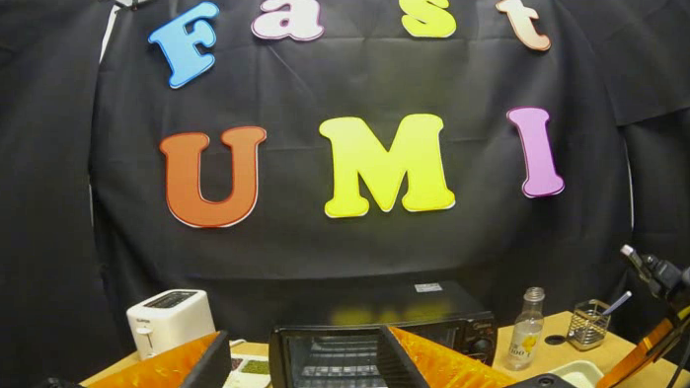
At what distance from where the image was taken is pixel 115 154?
2.241ft

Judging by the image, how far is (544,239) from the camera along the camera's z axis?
0.74 m

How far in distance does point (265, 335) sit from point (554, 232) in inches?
32.82

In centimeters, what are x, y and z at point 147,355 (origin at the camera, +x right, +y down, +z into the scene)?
(-37.1, 36.0, 44.7)

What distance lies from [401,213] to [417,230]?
0.06 meters

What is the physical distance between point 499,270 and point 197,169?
0.85 m

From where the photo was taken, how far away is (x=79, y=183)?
599 millimetres

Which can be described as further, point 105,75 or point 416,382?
point 105,75

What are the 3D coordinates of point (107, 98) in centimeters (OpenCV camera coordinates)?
(-68.1, -32.7, 68.9)

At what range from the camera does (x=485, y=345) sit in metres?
0.35

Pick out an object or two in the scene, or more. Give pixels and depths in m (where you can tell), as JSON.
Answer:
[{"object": "black electric oven", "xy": [338, 361], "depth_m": 0.486}, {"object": "wire basket", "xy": [588, 325]}, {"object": "clear bottle", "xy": [524, 329]}, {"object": "white toaster", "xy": [170, 321], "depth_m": 0.466}]

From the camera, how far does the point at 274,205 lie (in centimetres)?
75.6

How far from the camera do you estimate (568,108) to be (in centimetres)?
76.2

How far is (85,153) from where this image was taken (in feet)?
2.03

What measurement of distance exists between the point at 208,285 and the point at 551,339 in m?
0.84

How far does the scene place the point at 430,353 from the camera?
0.11 metres
